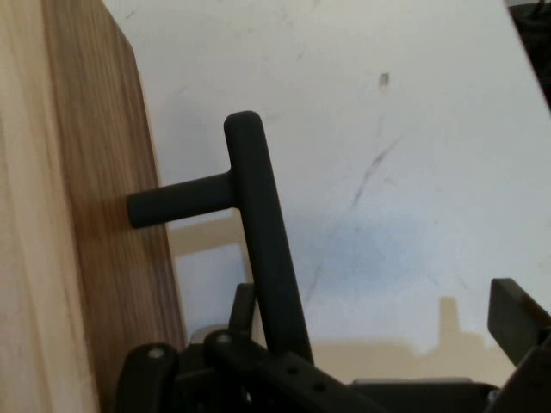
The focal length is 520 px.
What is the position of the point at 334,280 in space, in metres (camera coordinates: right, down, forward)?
(0.028, 0.036, 0.249)

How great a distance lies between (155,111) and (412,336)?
0.170 meters

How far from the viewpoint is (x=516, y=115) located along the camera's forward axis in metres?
0.257

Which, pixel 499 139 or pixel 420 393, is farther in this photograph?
pixel 499 139

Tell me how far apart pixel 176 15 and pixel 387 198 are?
14.9 cm

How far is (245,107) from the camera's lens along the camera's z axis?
0.269 m

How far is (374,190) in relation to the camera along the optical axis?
0.839 ft

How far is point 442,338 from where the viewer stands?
9.47 inches

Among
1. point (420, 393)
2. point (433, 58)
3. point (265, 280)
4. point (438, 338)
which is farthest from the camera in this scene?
point (433, 58)

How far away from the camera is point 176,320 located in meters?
0.229

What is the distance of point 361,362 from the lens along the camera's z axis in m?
0.242

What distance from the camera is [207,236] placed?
0.847 feet

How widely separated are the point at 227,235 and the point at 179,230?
24 millimetres

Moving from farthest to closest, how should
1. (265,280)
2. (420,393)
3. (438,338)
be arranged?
(438,338), (265,280), (420,393)

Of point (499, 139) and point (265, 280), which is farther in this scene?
point (499, 139)

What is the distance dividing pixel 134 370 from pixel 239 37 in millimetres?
205

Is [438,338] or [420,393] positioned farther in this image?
[438,338]

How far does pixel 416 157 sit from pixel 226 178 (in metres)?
0.115

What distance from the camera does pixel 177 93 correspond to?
274 mm

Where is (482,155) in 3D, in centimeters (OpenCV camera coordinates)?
(10.0, -2.5, 25.5)

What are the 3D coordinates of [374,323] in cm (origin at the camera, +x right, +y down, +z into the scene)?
(4.6, 5.5, 24.4)

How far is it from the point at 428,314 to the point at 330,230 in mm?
60

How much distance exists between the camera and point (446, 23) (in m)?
0.269
